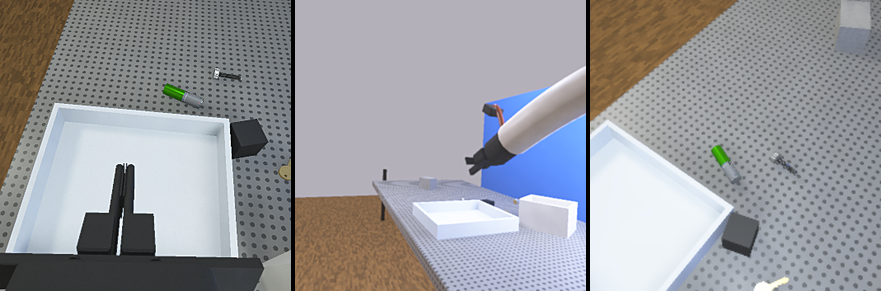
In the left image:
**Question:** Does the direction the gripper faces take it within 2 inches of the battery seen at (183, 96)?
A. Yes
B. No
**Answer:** B

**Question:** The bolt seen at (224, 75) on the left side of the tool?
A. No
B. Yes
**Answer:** A

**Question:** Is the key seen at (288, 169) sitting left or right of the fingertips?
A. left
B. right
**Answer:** B

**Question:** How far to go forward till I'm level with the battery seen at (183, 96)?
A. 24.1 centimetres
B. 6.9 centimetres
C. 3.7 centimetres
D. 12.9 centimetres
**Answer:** A

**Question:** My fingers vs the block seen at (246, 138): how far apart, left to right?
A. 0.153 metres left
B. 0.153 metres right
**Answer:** B

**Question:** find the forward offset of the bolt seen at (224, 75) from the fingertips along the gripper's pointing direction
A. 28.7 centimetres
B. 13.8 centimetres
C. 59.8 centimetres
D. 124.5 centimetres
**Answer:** A

